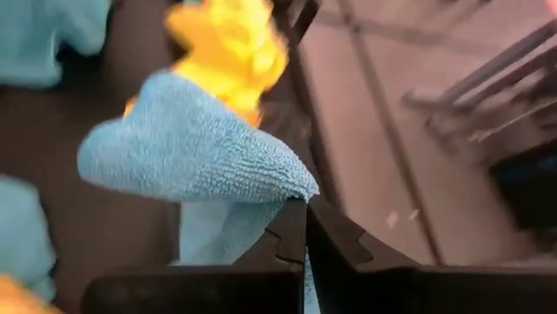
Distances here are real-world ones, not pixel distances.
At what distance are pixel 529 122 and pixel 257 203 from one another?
294.3cm

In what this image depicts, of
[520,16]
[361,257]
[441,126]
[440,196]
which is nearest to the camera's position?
[361,257]

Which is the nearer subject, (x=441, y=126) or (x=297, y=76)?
(x=297, y=76)

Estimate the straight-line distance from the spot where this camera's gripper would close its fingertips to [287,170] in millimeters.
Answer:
16

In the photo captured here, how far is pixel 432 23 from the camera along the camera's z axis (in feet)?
8.508

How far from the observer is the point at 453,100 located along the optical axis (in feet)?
6.957

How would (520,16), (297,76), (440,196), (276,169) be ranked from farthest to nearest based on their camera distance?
(520,16) > (440,196) > (297,76) > (276,169)

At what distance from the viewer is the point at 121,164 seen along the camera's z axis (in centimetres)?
12.2

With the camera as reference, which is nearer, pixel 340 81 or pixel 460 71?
pixel 340 81

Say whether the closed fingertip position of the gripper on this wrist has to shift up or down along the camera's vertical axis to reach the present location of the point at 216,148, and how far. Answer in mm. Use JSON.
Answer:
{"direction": "up", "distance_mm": 22}

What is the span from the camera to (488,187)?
1.967 metres

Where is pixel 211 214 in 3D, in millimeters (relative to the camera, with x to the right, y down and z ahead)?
(-32, 26, 133)

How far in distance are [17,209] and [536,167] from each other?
2456 millimetres

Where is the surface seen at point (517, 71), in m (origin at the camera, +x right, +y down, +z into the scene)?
(1.708, -0.626, 2.007)

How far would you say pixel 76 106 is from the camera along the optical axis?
13.78 inches

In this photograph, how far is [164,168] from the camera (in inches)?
4.72

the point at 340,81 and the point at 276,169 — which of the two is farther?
the point at 340,81

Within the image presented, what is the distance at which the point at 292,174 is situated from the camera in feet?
0.358

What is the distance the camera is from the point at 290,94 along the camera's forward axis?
1.603 feet

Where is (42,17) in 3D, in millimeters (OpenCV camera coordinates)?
(-291, -171, 340)

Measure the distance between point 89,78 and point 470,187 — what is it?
219.5 centimetres

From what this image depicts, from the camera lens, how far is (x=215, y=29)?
38.9cm

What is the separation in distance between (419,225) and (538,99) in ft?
4.683

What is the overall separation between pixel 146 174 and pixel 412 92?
222.7 centimetres

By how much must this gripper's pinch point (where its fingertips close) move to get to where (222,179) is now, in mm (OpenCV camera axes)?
(-34, -10, 3)

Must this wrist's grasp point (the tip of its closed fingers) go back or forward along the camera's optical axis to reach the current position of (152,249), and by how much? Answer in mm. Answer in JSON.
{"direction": "forward", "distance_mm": 211}

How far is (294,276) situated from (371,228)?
5.109 ft
